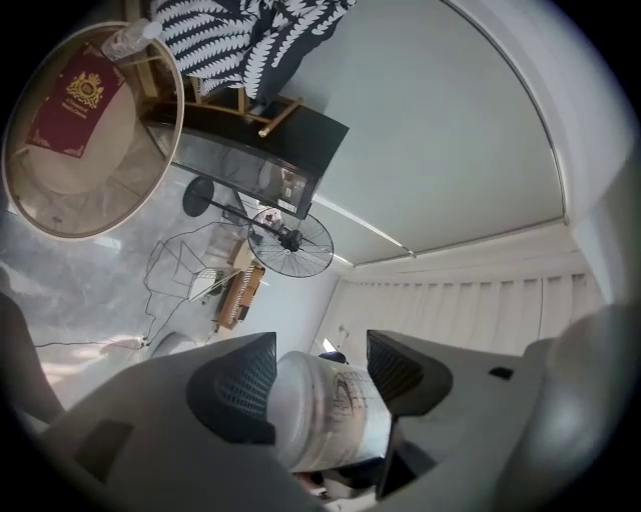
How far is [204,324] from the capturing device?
2.63 meters

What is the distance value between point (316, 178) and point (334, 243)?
7.687ft

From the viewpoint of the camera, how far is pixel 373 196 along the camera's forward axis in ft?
4.38

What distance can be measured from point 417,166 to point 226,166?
116.9 centimetres

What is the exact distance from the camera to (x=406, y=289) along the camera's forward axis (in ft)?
7.65

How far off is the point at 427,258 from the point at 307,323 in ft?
11.94

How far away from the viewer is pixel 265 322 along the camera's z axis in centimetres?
396.0

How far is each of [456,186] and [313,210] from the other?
159.8cm

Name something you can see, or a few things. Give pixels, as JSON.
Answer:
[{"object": "container", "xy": [331, 415]}]

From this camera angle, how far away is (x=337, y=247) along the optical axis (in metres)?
3.02

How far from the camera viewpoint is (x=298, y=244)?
4.336 feet

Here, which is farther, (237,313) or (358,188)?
(237,313)

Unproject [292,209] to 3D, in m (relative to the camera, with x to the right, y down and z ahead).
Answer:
(-0.160, -0.268, 0.786)

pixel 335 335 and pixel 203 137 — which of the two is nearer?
pixel 203 137

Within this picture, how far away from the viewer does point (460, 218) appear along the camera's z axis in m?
1.06

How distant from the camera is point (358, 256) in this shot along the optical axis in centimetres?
304.2

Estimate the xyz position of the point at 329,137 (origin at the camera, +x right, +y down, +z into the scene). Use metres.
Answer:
(0.028, -0.530, 0.552)

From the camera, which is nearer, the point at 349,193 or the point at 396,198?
the point at 396,198
